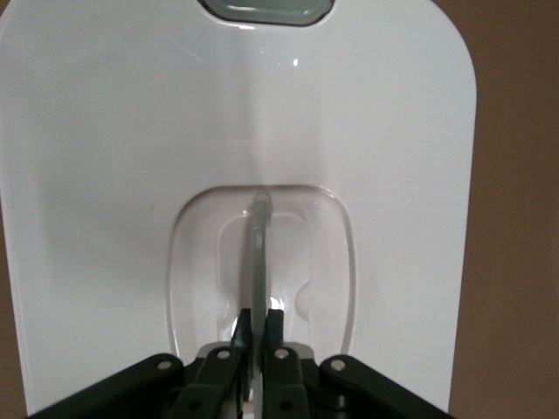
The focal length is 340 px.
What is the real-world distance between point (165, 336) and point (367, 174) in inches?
6.48

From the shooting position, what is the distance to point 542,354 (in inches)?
13.31

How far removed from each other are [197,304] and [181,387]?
104mm

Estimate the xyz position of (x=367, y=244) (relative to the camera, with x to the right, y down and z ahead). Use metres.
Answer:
(0.057, 0.021, 0.228)

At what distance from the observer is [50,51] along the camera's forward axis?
0.18 metres

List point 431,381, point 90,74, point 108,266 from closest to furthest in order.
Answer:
point 90,74 → point 108,266 → point 431,381

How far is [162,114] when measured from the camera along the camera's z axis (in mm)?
192

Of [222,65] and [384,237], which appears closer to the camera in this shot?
[222,65]

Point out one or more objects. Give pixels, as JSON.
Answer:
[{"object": "clear handle", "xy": [258, 253]}]

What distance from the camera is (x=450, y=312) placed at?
0.25m

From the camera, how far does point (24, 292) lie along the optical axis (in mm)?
201

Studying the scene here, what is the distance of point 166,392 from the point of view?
0.351 ft

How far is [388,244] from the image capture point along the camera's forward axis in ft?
0.75

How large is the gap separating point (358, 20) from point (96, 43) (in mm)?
146

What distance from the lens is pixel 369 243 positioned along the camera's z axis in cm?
22.8

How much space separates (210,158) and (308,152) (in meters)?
0.06

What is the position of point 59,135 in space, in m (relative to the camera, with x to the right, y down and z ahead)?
(-0.124, -0.043, 0.187)

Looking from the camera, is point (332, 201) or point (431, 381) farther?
point (431, 381)
